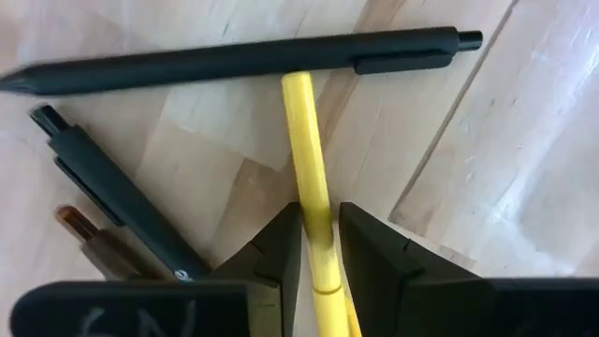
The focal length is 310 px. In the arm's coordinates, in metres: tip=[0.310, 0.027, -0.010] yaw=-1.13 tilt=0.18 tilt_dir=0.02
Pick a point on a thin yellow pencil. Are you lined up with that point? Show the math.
Thin yellow pencil: pixel (311, 178)
Where the gripper would land: (327, 219)
Gap right in the image ≈ -0.008 m
Gap up in the image ≈ 0.017 m
Image right, in the arm's axes = (cos(yaw), sin(yaw)) = (cos(-1.13), sin(-1.13)) = (0.427, -0.904)
Image up, in the arm's axes = (-sin(yaw), cos(yaw)) = (0.904, 0.427)
Move = gap right * image right + gap up * image up = -0.008 * (0.427, -0.904) + 0.017 * (0.904, 0.427) = (0.012, 0.014) m
Goal = tip + move = (0.310, 0.027) + (0.012, 0.014) = (0.322, 0.041) m
Distance to move = sqrt(0.012^2 + 0.014^2) = 0.018 m
Lined up (within 0.02 m)? 0.018 < 0.02, so yes
